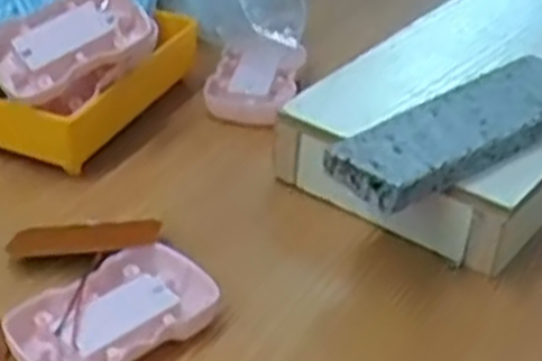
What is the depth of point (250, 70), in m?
0.542
